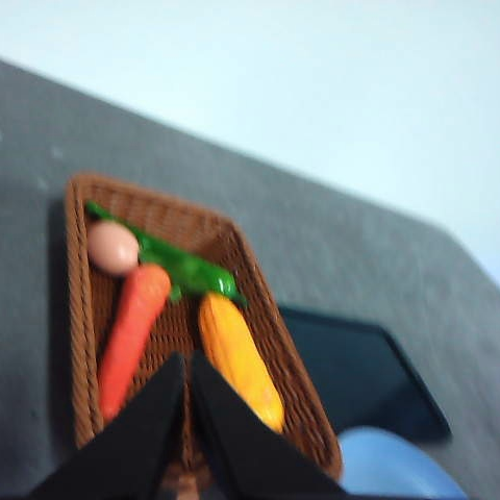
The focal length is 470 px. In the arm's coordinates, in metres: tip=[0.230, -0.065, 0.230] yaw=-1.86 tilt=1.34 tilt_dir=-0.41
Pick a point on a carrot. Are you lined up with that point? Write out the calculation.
Carrot: at (130, 324)
Going straight down, the gripper lands: below the image
Offset right in the image ≈ 0.031 m
Offset up in the image ≈ 0.177 m
Image right, in the arm's axes = (cos(yaw), sin(yaw)) = (cos(-1.86), sin(-1.86)) = (-0.285, -0.958)
Image up, in the arm's axes = (-sin(yaw), cos(yaw)) = (0.958, -0.285)
Move = offset right * image right + offset up * image up = 0.031 * (-0.285, -0.958) + 0.177 * (0.958, -0.285) = (0.161, -0.080) m
Goal = tip + move = (0.230, -0.065) + (0.161, -0.080) = (0.391, -0.145) m
Length of the move = sqrt(0.161^2 + (-0.080)^2) = 0.180 m
Lined up (within 0.02 m)? 0.180 >= 0.02, so no
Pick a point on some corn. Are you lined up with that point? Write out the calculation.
Corn: at (240, 357)
Going straight down, the gripper lands: below the image
Offset right in the image ≈ 0.120 m
Offset up in the image ≈ 0.171 m
Image right, in the arm's axes = (cos(yaw), sin(yaw)) = (cos(-1.86), sin(-1.86)) = (-0.285, -0.958)
Image up, in the arm's axes = (-sin(yaw), cos(yaw)) = (0.958, -0.285)
Move = offset right * image right + offset up * image up = 0.120 * (-0.285, -0.958) + 0.171 * (0.958, -0.285) = (0.130, -0.164) m
Goal = tip + move = (0.230, -0.065) + (0.130, -0.164) = (0.360, -0.229) m
Length of the move = sqrt(0.130^2 + (-0.164)^2) = 0.209 m
Lined up (within 0.02 m)? 0.209 >= 0.02, so no
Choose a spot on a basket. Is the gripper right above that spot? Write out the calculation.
Basket: at (84, 343)
Going straight down, the gripper lands: below the image
Offset right in the image ≈ -0.003 m
Offset up in the image ≈ 0.127 m
Image right, in the arm's axes = (cos(yaw), sin(yaw)) = (cos(-1.86), sin(-1.86)) = (-0.285, -0.958)
Image up, in the arm's axes = (-sin(yaw), cos(yaw)) = (0.958, -0.285)
Move = offset right * image right + offset up * image up = -0.003 * (-0.285, -0.958) + 0.127 * (0.958, -0.285) = (0.123, -0.033) m
Goal = tip + move = (0.230, -0.065) + (0.123, -0.033) = (0.353, -0.098) m
Length of the move = sqrt(0.123^2 + (-0.033)^2) = 0.127 m
Lined up (within 0.02 m)? 0.127 >= 0.02, so no
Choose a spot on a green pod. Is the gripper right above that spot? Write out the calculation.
Green pod: at (179, 266)
Going straight down, the gripper lands: below the image
Offset right in the image ≈ 0.067 m
Offset up in the image ≈ 0.263 m
Image right, in the arm's axes = (cos(yaw), sin(yaw)) = (cos(-1.86), sin(-1.86)) = (-0.285, -0.958)
Image up, in the arm's axes = (-sin(yaw), cos(yaw)) = (0.958, -0.285)
Move = offset right * image right + offset up * image up = 0.067 * (-0.285, -0.958) + 0.263 * (0.958, -0.285) = (0.233, -0.139) m
Goal = tip + move = (0.230, -0.065) + (0.233, -0.139) = (0.463, -0.204) m
Length of the move = sqrt(0.233^2 + (-0.139)^2) = 0.271 m
Lined up (within 0.02 m)? 0.271 >= 0.02, so no
